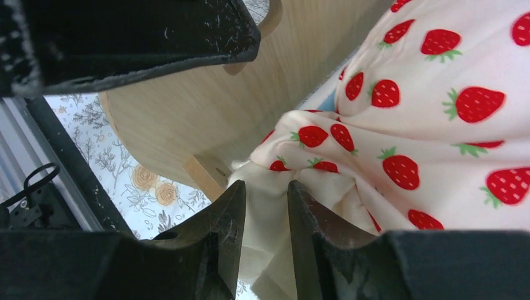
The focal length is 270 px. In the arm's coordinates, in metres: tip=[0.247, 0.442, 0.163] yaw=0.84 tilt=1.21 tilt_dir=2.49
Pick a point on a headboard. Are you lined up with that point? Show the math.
Headboard: pixel (199, 114)
Going straight down, the gripper lands at: (267, 187)
Gap right in the image ≈ -0.041 m
Gap up in the image ≈ 0.048 m
Image right, in the arm's axes = (cos(yaw), sin(yaw)) = (cos(0.84), sin(0.84)) = (0.667, 0.745)
Image up, in the arm's axes = (-sin(yaw), cos(yaw)) = (-0.745, 0.667)
Move = gap right × image right + gap up × image up = -0.041 × (0.667, 0.745) + 0.048 × (-0.745, 0.667) = (-0.063, 0.001) m
Goal = tip + move = (0.247, 0.442) + (-0.063, 0.001) = (0.184, 0.443) m
Length of the move = √((-0.063)² + 0.001²) = 0.063 m
Lined up (within 0.02 m)? 0.063 ≥ 0.02, so no
